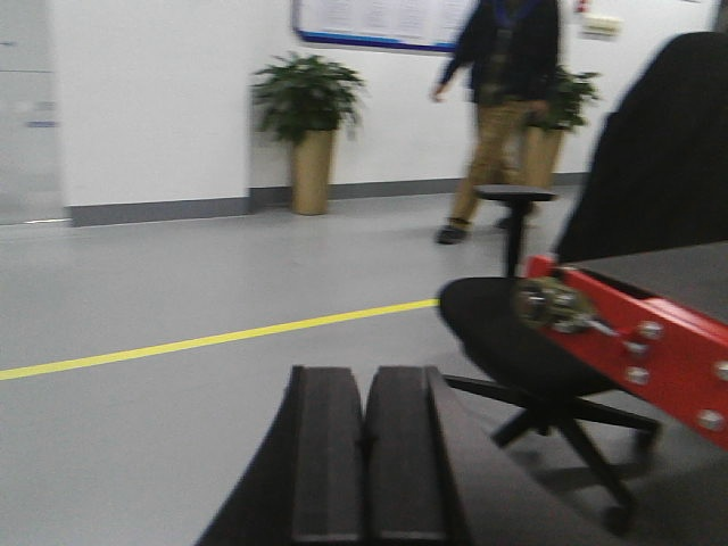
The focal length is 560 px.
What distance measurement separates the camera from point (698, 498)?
138.8 cm

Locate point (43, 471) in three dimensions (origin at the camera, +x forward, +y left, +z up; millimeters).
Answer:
(1356, 772, -522)

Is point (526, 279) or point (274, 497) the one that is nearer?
point (274, 497)

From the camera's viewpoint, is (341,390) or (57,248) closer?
(341,390)

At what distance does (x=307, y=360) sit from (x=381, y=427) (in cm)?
187.4

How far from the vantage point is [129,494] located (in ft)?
4.287

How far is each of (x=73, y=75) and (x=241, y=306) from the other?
1.803 m

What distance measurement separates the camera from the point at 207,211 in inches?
134.97

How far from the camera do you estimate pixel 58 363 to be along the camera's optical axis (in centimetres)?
180.7

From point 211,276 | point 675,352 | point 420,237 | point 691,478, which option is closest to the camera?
point 675,352

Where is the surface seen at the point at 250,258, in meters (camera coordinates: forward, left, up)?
(2.761, 0.561, -0.021)

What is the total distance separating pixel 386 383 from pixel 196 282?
97.39 inches

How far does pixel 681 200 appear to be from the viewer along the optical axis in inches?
43.50

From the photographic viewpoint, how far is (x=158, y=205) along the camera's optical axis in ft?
10.867

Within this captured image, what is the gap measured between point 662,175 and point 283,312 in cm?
148.6

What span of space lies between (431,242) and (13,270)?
201.1 cm

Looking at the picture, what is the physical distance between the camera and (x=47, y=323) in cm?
204.4

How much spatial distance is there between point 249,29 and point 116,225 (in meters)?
1.341

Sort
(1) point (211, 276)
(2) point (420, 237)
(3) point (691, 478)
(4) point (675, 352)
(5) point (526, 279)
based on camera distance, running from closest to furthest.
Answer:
(4) point (675, 352)
(5) point (526, 279)
(3) point (691, 478)
(1) point (211, 276)
(2) point (420, 237)

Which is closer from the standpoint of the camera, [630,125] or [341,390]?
[341,390]

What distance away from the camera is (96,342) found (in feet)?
6.350

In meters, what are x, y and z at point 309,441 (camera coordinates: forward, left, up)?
(0.089, 0.009, -0.030)

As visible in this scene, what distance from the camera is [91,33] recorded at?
302.6 centimetres
